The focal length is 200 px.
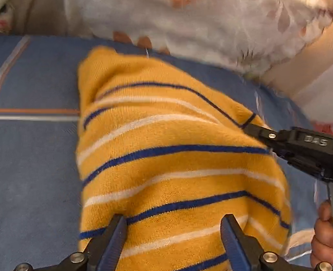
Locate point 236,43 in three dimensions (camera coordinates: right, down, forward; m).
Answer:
(0.117, -0.165, 0.308)

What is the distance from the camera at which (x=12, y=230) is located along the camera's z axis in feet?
0.430

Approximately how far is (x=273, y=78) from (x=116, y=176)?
0.452 m

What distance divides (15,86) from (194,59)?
29.0 centimetres

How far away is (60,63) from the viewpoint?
250 millimetres

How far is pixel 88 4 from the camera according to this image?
0.227 meters

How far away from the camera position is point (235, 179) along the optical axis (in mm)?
151

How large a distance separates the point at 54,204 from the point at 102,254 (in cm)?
12.5

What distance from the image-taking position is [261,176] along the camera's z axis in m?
0.152

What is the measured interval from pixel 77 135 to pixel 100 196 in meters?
0.122

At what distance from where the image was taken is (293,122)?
0.433m

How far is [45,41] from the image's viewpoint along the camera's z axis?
25.8cm

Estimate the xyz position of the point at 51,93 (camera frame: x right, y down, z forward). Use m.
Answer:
(-0.145, -0.058, 0.220)

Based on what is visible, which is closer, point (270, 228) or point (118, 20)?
point (270, 228)

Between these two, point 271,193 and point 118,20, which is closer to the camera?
point 271,193

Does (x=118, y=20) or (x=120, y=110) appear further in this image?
(x=118, y=20)

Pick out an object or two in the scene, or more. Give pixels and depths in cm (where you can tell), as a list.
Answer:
- small yellow sweater (175,181)
- white floral pillow (191,2): 23.2 cm

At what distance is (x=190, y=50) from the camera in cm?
32.2
